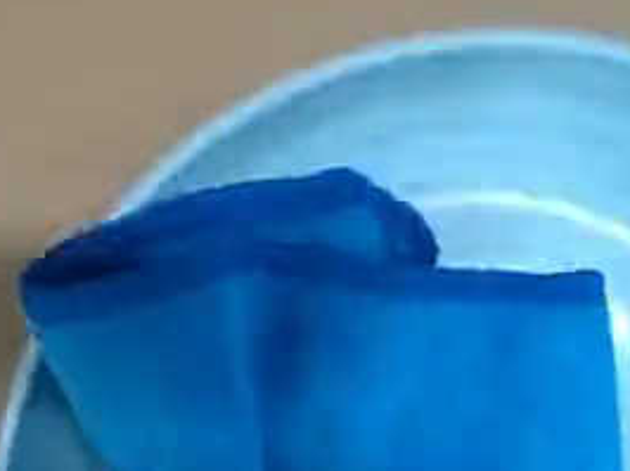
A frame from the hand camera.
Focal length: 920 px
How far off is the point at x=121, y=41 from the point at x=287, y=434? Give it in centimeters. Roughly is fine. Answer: The vector from the point at x=287, y=434 to the point at x=121, y=41 has a length of 11 cm.
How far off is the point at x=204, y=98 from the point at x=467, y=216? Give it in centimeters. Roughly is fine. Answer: The vector from the point at x=467, y=216 to the point at x=204, y=98 has a length of 6 cm.
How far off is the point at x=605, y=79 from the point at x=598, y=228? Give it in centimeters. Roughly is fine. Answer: The vector from the point at x=598, y=228 to the point at x=605, y=79 has a length of 3 cm.
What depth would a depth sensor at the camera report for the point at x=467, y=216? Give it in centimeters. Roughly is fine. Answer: The depth of the point at x=467, y=216 is 20 cm.
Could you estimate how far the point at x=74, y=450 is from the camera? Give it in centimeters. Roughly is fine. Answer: In this image, the depth of the point at x=74, y=450 is roughly 18 cm.
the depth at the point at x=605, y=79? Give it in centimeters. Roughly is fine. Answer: Relative to the camera, the point at x=605, y=79 sits at a depth of 18 cm.
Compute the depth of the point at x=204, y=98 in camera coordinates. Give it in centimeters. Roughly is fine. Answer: The camera's distance to the point at x=204, y=98 comes out to 20 cm.
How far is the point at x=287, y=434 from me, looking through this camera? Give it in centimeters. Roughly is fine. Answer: The photo places the point at x=287, y=434 at a depth of 13 cm.
